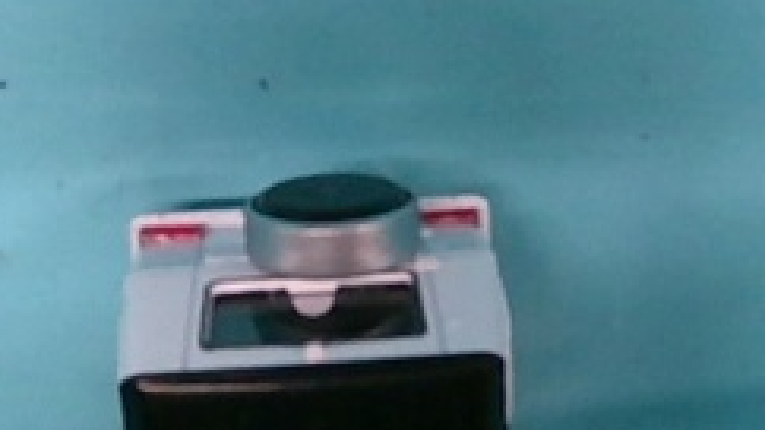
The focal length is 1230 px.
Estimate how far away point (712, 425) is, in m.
0.205
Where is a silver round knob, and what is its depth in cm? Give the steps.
Location: (317, 226)
Edge pixels: (244, 226), (418, 226)
Apparent size = 418 - 244 = 174 px
Physical size ≈ 2.2 cm
Distance = focal length × physical size / apparent size = 1230 × 2.2 / 174 = 15.6 cm
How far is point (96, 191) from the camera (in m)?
0.186
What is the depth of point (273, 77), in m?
0.185
